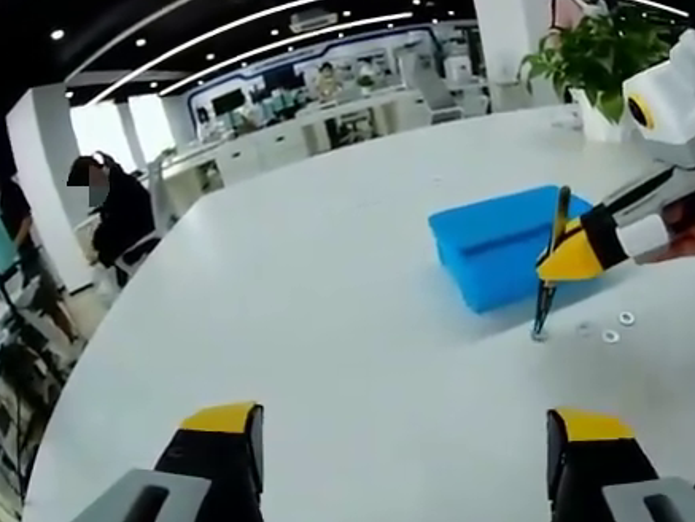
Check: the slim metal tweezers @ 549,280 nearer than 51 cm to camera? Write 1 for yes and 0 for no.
1
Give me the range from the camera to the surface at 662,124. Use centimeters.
11.6 cm.
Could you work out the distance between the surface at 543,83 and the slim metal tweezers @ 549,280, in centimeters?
292.6 cm.
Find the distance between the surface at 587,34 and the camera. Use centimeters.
44.7 cm.
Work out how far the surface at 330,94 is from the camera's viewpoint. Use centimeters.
476.1 cm.
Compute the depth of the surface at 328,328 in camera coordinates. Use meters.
0.333 m.
